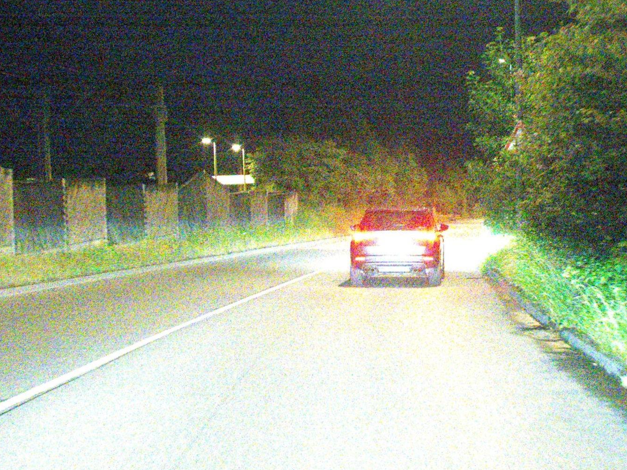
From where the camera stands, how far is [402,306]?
983 inches

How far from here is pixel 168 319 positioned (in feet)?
72.0

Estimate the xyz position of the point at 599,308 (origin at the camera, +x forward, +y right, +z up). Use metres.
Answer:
(17.60, 3.14, -0.80)

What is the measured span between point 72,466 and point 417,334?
34.1ft

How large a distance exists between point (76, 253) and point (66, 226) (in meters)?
1.13

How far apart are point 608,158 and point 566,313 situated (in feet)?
13.1

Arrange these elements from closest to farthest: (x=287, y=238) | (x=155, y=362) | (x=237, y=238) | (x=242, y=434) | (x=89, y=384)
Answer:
1. (x=242, y=434)
2. (x=89, y=384)
3. (x=155, y=362)
4. (x=237, y=238)
5. (x=287, y=238)

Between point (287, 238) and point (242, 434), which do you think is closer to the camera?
point (242, 434)

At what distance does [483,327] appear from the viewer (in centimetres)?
2050

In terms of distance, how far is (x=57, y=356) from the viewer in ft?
53.6

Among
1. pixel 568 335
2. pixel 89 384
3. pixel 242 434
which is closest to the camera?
pixel 242 434

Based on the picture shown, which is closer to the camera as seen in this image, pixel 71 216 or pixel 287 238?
pixel 71 216

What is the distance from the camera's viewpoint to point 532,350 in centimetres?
1737

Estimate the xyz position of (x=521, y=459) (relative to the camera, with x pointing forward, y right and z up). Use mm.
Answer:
(9854, 1282, -1370)

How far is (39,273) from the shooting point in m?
29.8

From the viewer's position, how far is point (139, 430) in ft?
35.6

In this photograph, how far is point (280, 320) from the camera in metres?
21.7

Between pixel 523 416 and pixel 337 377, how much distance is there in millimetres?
2990

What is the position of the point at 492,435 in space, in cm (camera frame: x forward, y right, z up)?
(1097, 122, -136)

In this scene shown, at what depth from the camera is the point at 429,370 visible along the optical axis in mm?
15264

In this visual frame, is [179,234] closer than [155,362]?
No

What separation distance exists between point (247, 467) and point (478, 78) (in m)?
38.2

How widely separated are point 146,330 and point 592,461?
11.0 metres
